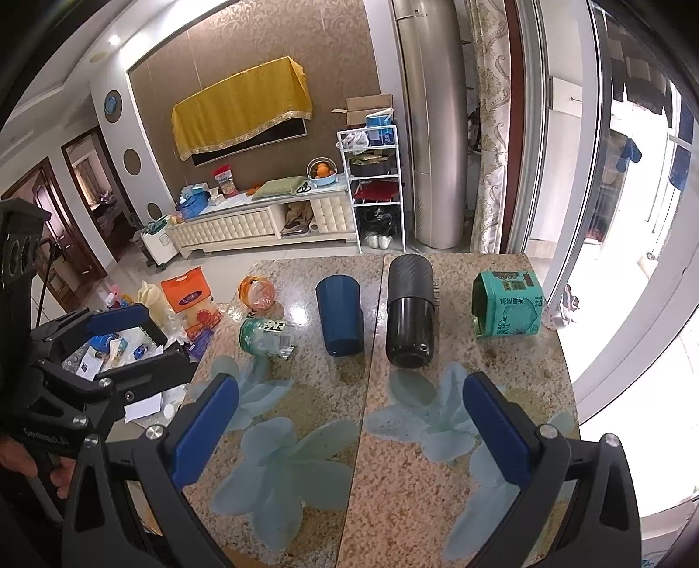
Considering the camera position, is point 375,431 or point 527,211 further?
point 527,211

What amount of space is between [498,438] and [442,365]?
318mm

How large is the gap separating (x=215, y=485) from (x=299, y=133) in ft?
6.449

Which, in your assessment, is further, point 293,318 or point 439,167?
point 439,167

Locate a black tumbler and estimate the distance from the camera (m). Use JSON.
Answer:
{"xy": [411, 313], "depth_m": 0.372}

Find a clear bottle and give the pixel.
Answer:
(262, 334)

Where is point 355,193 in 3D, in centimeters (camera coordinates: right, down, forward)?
(2.0, -67.8, 166.5)

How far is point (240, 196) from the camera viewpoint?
196.6 cm

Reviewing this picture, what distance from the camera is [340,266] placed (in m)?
0.581

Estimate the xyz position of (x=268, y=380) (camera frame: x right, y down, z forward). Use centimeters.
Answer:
(-13.8, 13.6, 40.9)

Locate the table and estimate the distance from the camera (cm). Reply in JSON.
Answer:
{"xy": [466, 273], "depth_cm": 50.1}

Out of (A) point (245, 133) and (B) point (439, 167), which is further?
(A) point (245, 133)

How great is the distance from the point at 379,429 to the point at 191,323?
84.5 cm

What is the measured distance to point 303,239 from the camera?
78.89 inches

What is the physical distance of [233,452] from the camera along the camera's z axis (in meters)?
0.325

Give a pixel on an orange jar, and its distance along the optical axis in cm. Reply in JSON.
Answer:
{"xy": [257, 292], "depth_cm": 48.8}

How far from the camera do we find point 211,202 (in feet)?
6.441

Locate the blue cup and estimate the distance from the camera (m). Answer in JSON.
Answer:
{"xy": [340, 316], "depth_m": 0.401}

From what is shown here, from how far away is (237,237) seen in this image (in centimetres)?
207.3

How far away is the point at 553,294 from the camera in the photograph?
101.5cm

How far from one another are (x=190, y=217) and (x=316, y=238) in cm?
118.0

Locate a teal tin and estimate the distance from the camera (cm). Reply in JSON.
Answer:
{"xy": [509, 304], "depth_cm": 32.3}

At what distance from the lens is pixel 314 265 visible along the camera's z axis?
596 mm
